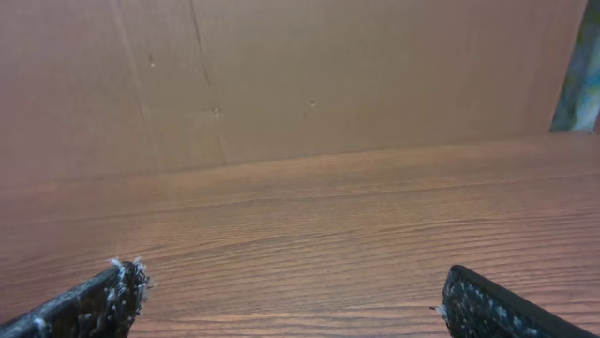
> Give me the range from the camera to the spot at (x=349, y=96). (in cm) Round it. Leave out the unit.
59
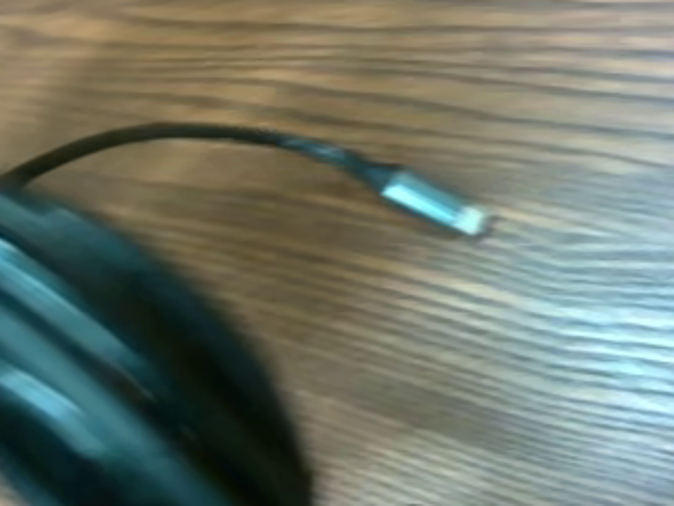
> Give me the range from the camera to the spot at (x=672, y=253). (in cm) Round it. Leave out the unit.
18
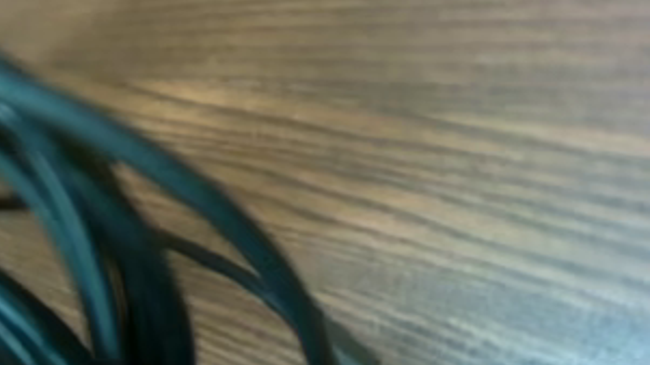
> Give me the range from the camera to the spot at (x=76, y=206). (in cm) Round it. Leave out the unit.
9
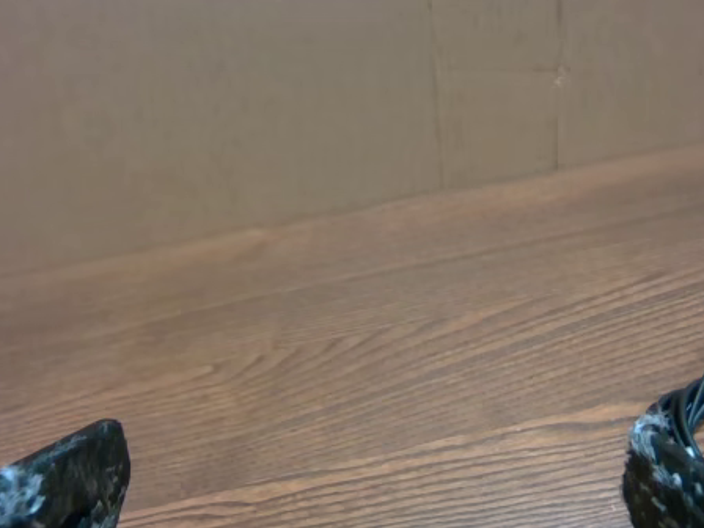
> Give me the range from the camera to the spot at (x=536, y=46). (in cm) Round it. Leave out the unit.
57
